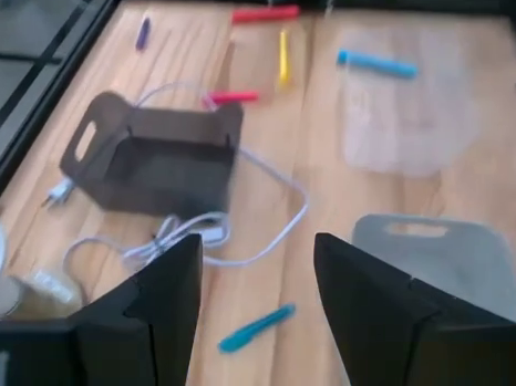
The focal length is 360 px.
[request] What forward distance along the approach axis separates the fingertips from the blue marker? Give it in centimetres.
[reply] 20.1 cm.
